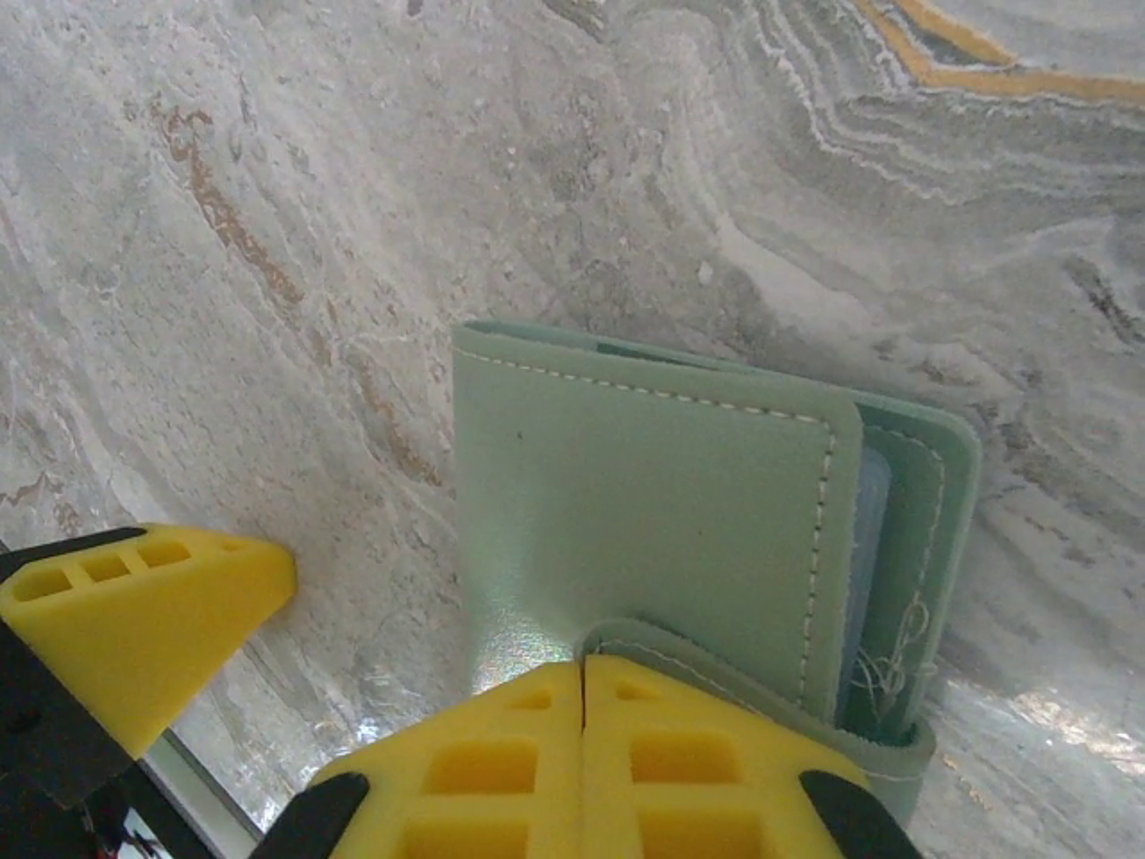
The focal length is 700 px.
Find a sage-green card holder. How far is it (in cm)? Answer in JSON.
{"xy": [653, 493], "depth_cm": 8.9}
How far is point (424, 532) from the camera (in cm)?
15.3
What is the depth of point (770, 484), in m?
0.08
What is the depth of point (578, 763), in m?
0.07
